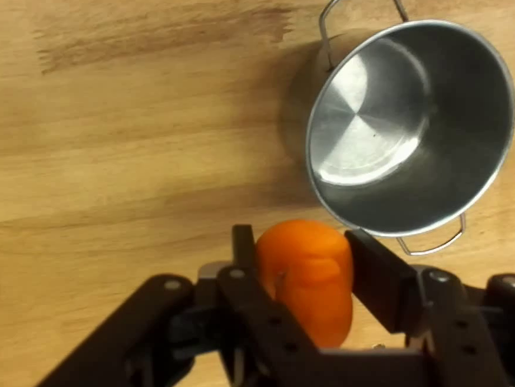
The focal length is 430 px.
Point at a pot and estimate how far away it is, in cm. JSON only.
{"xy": [399, 110], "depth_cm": 25.1}
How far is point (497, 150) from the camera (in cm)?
21.4
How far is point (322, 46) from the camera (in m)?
0.237
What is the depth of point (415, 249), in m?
0.290
